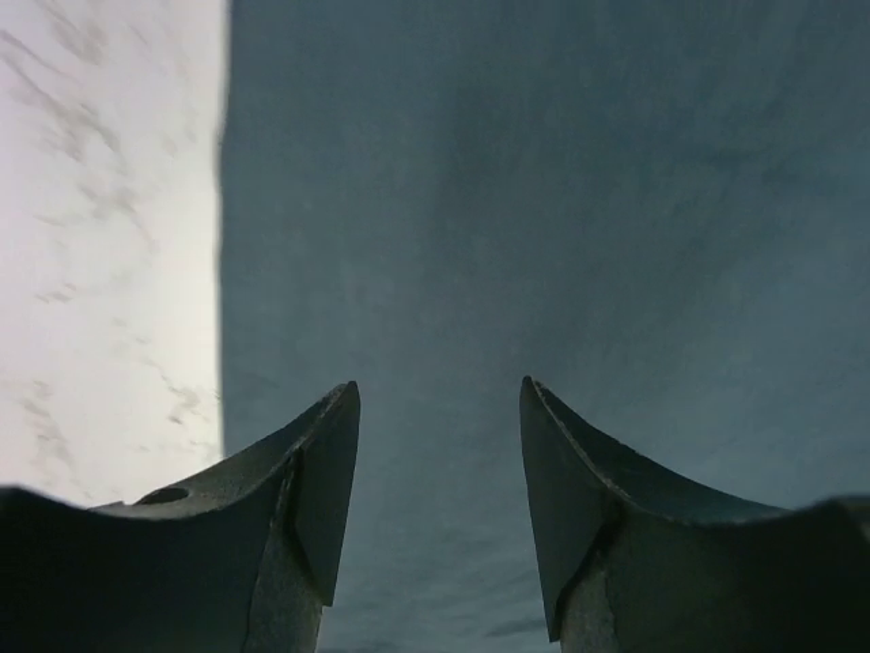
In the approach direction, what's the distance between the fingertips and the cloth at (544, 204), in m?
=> About 0.102 meters, forward only.
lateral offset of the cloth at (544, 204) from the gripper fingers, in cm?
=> Roughly 4.5 centimeters right for the cloth at (544, 204).
